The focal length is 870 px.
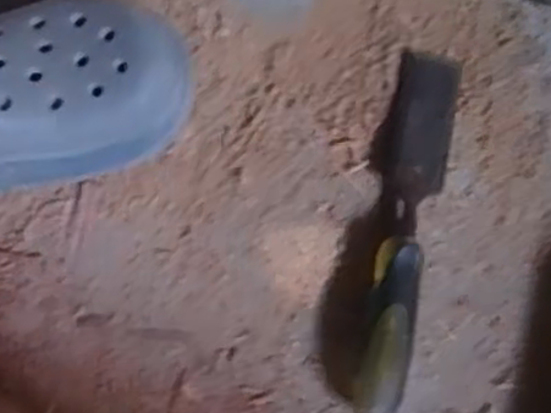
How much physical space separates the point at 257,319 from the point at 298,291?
0.032 metres

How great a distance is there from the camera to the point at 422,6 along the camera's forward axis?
1.944 feet

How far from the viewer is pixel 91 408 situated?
53.6 centimetres

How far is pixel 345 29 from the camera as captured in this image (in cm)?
59.1

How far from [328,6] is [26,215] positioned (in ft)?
0.798

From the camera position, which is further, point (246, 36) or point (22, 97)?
point (246, 36)

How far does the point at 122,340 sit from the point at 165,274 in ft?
0.161

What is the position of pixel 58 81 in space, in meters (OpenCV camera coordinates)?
(-0.128, -0.073, 0.533)

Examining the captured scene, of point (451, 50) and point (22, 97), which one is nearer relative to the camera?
point (22, 97)

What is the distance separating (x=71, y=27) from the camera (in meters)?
0.549

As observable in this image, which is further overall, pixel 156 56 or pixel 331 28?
pixel 331 28

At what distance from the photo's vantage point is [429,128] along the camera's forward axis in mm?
551

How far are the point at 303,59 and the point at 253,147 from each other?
69 mm

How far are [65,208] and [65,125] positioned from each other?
70mm

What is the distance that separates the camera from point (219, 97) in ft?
1.924

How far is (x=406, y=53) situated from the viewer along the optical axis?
58.1 centimetres

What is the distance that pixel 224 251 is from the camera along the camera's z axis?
22.11 inches

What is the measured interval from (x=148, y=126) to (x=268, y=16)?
0.124m

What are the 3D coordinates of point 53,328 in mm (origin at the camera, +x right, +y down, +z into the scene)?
(-139, 77, 557)

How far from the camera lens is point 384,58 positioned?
0.581 m

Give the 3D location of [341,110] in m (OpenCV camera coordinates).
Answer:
(0.044, -0.063, 0.575)
